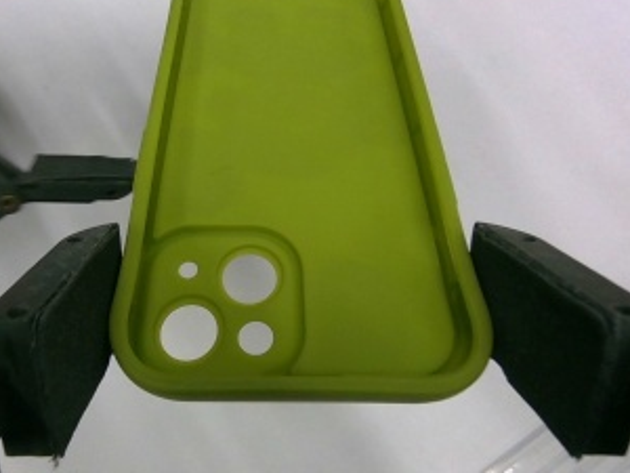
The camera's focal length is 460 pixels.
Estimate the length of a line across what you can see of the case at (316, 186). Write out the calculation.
True size ≈ 7.2 cm
Edge pixels: (135, 186), (452, 186)
Apparent size = 452 - 135 = 317 px
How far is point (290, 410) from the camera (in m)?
0.229
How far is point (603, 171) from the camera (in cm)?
25.3
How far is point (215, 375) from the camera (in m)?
0.083
